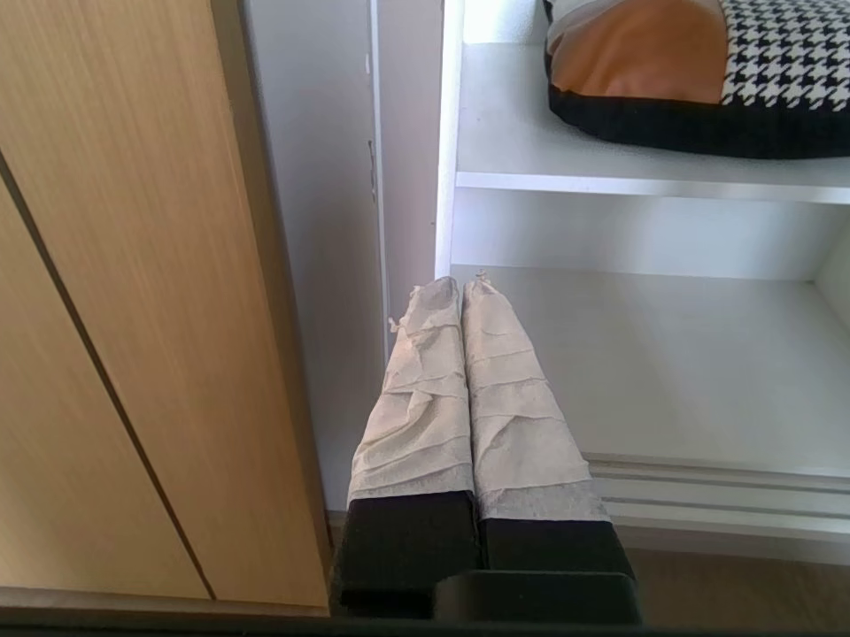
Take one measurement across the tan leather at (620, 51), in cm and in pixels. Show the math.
Actual size ≈ 16.5 cm
Opposite edges: (552, 51), (727, 51)
Size in pixels = 727 - 552 = 175 px
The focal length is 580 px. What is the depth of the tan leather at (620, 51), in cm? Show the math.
Depth = focal length * actual size / size in pixels = 580 * 16.5 / 175 = 54.7 cm
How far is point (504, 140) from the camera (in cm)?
63.0
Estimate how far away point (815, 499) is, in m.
0.769
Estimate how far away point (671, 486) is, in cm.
79.2
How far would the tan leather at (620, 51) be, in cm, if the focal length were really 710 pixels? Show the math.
Depth = focal length * actual size / size in pixels = 710 * 16.5 / 175 = 66.9 cm
